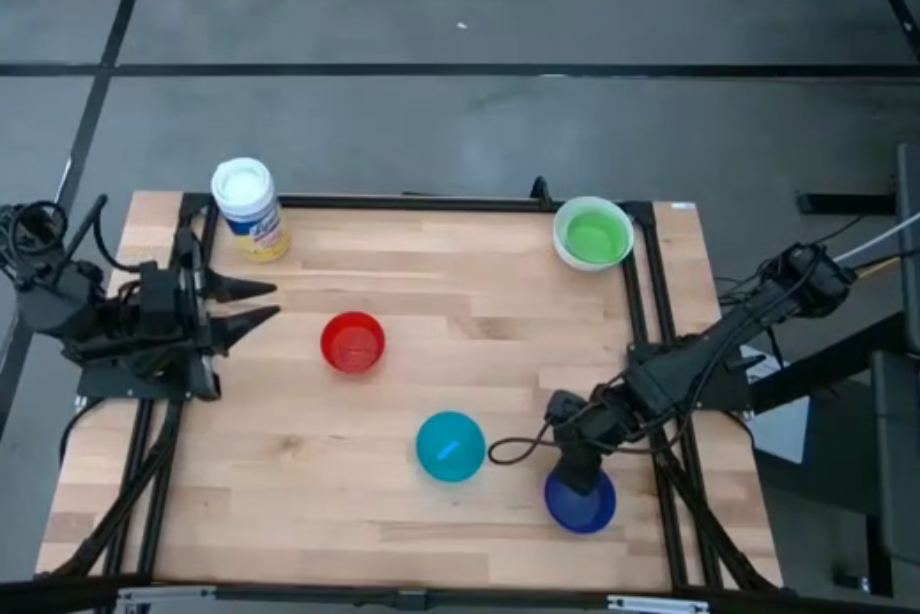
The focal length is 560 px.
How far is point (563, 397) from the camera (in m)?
0.870
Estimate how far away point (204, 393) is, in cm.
54.3
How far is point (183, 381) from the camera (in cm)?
54.8
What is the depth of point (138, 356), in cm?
89.4
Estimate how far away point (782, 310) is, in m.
0.663
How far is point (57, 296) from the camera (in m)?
0.493
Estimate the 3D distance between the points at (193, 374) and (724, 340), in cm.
61.3
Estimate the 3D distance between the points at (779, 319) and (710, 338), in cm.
7.7
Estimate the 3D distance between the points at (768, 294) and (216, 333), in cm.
63.3
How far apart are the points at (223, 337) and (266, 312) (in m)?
0.055
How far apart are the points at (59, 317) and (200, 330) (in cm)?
12.5
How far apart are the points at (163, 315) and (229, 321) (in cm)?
7.4
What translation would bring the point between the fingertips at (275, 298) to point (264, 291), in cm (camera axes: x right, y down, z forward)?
-1.2, -0.8, 0.1
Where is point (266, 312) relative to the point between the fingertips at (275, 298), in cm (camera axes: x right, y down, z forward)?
-0.6, 1.5, -1.2
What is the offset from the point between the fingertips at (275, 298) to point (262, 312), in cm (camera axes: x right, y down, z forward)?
-1.0, 1.5, -1.3
